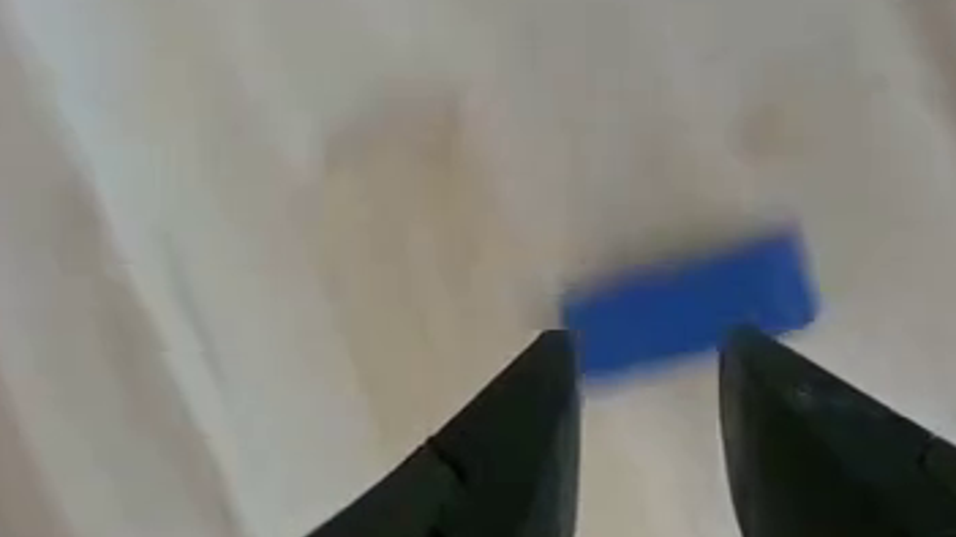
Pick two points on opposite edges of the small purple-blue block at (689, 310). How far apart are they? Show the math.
Real size ≈ 2.0 cm
Opposite edges: (675, 260), (703, 357)
Size in the image = √((703 − 675)² + (357 − 260)²) = 101 px
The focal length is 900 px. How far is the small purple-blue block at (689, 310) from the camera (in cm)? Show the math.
Distance from the camera = focal length × real size ÷ size in the image = 900 × 2.0 ÷ 101 = 17.8 cm
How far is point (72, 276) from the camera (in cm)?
20.7
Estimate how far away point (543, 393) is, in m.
0.087
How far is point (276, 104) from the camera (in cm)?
19.3
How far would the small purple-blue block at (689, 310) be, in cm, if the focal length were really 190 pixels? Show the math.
Distance from the camera = focal length × real size ÷ size in the image = 190 × 2.0 ÷ 101 = 3.8 cm
